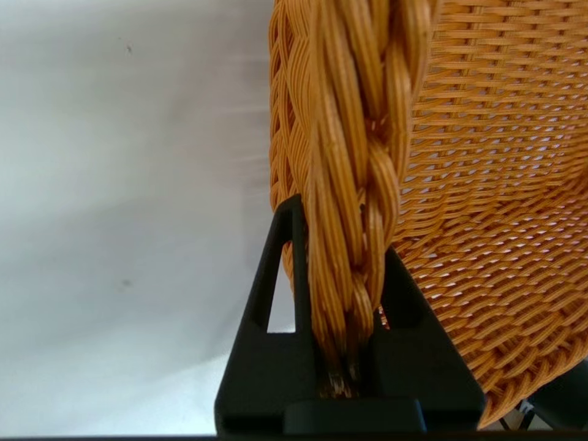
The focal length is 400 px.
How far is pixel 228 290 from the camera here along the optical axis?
0.20 m

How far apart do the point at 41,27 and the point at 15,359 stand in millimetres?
125

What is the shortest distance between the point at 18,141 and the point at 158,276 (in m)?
0.08

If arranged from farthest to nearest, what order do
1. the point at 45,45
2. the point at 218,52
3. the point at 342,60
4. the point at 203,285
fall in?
the point at 203,285
the point at 218,52
the point at 45,45
the point at 342,60

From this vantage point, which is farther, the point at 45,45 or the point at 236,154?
the point at 236,154

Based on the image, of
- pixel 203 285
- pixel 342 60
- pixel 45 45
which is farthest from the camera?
pixel 203 285

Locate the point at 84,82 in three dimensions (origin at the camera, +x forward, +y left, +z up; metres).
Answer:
(0.132, 0.070, 0.046)

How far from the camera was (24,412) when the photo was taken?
16.9cm

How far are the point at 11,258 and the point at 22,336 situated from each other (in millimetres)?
36

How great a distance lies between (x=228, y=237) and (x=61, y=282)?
72 millimetres

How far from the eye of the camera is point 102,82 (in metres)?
0.14

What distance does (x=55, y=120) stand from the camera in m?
0.13

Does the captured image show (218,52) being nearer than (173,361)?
Yes

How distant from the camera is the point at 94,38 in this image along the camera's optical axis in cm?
12.8

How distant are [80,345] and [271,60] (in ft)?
0.48

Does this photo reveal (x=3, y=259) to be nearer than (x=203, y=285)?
Yes

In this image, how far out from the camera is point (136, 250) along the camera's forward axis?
0.17 meters

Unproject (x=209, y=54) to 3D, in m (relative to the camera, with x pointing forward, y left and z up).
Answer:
(0.149, 0.032, 0.062)

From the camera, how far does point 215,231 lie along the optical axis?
0.604 ft

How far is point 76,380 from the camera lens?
17.7 centimetres

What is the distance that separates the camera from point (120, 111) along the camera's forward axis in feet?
0.47

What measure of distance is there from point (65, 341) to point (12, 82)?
10.4 centimetres

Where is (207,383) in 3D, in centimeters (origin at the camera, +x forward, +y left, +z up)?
(22.2, 4.9, -9.2)
